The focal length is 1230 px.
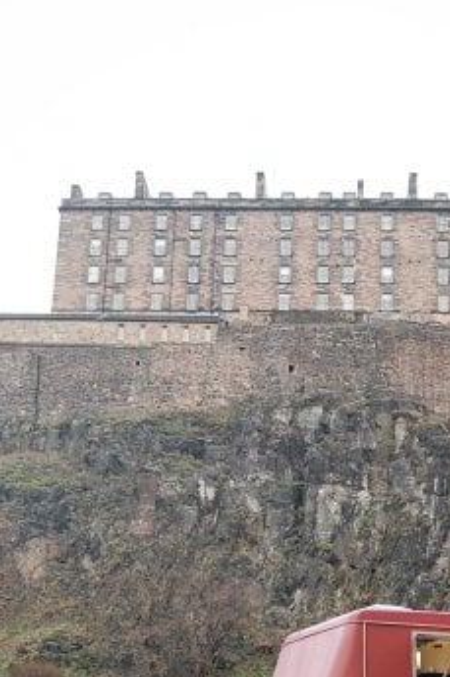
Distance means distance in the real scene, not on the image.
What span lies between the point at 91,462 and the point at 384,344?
16242mm

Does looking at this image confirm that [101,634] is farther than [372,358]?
No

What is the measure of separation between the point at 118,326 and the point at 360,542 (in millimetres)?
20473

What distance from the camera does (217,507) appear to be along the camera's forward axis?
178 feet

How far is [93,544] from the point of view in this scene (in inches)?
2058

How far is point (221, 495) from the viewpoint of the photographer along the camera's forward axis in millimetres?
54851

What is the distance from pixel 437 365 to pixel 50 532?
21.8 m

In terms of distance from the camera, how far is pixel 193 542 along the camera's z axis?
52.2 meters

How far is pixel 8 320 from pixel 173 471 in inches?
640

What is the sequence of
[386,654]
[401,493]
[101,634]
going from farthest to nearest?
[401,493]
[101,634]
[386,654]

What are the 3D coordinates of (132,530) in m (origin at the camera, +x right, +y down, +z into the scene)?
(-3.99, 8.33, 53.16)

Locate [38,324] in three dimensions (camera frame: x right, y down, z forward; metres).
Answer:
(-9.92, -0.65, 67.36)

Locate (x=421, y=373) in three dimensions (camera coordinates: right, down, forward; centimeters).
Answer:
(1003, 180, 6251)

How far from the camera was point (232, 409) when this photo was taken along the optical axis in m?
62.1

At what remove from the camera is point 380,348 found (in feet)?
207

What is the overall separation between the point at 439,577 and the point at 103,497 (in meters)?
15.4

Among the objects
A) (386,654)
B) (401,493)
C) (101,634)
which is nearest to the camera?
(386,654)

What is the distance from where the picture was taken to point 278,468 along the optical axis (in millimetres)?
56217

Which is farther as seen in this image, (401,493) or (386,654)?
(401,493)

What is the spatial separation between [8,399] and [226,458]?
1335cm

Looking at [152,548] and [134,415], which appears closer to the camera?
[152,548]

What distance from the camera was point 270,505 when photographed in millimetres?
54217

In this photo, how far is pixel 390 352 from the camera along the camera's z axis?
206 feet
